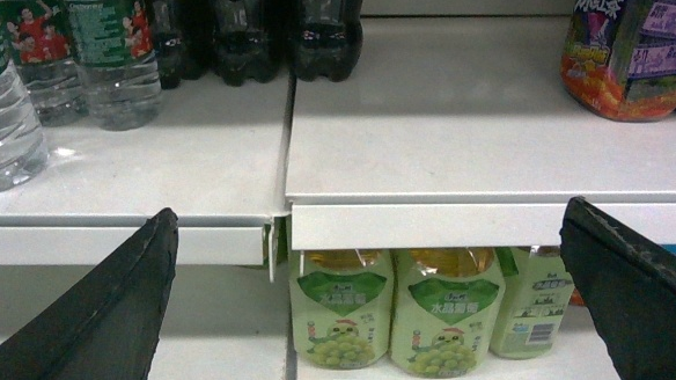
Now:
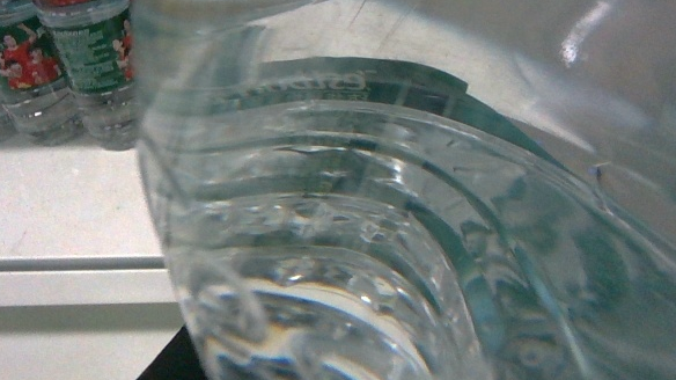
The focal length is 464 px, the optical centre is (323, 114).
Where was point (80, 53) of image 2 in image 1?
[92, 27]
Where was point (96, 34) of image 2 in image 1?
[109, 9]
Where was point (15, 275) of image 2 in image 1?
[11, 231]
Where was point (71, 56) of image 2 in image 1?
[83, 29]
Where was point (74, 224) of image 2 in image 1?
[72, 188]
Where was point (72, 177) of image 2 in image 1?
[72, 151]
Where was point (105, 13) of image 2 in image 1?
out of view
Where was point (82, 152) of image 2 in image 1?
[83, 131]
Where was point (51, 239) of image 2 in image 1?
[48, 200]
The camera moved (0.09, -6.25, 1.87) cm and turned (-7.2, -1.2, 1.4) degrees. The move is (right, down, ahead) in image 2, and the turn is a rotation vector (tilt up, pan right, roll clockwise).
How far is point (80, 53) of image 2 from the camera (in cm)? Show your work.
In image 1: (92, 27)
Lens distortion: small
Without the rotation = (92, 27) rotated by (7.2, 1.2, -1.4) degrees = (94, -28)
Shift in y = -28 - 53 = -81 px
Pixels from centre = -28 - 114 = -142 px
Depth = (focal length · move down - pixels from centre · move ahead) / shift = (464 · (-6.25) - (-142) · 1.87) / (-81) = (-2900 - (-265.54)) / (-81) = -2634.46 / (-81) = 32.5 cm
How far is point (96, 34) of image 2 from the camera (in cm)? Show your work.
In image 1: (109, 9)
Lens distortion: small
Without the rotation = (109, 9) rotated by (7.2, 1.2, -1.4) degrees = (110, -48)
Shift in y = -48 - 34 = -82 px
Pixels from centre = -48 - 114 = -162 px
Depth = (focal length · move down - pixels from centre · move ahead) / shift = (464 · (-6.25) - (-162) · 1.87) / (-82) = (-2900 - (-302.94)) / (-82) = -2597.06 / (-82) = 31.7 cm
